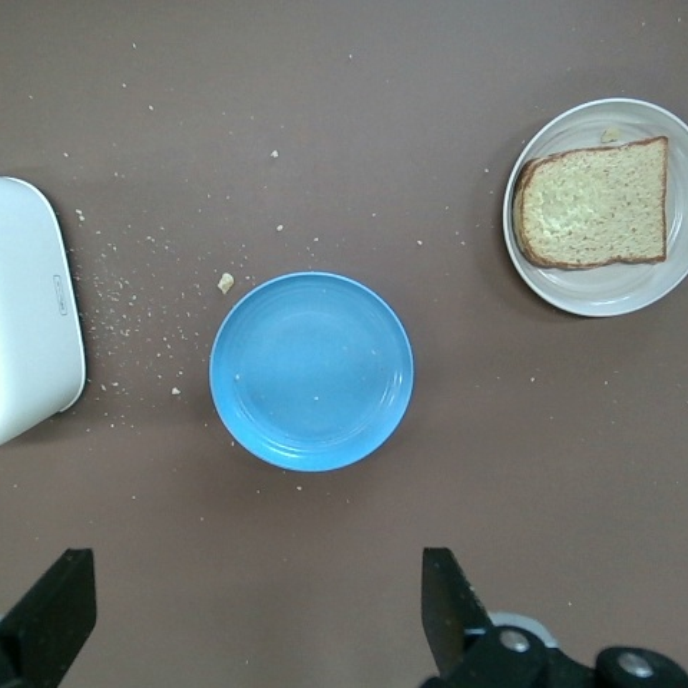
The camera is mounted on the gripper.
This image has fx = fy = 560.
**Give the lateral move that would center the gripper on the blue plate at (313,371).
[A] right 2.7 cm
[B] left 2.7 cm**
[A]

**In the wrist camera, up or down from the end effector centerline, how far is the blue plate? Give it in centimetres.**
up 0.6 cm

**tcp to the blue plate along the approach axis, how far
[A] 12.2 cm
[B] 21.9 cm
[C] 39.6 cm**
[C]

